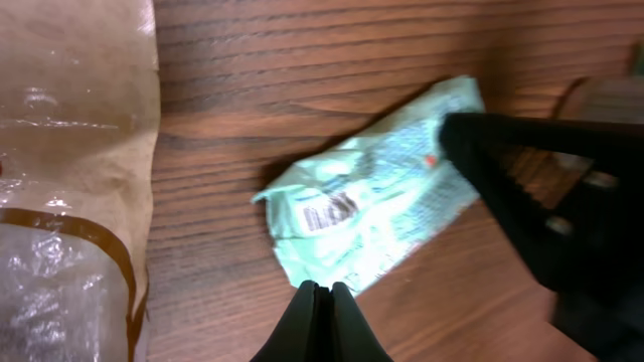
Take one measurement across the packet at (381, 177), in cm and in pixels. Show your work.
True size ~ 6.9 cm
Opposite edges: (356, 133), (419, 246)
Size in pixels = sqrt((419 - 356)**2 + (246 - 133)**2) = 129 px
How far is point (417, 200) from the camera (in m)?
0.163
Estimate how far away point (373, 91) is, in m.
0.160
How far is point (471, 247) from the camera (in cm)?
22.9
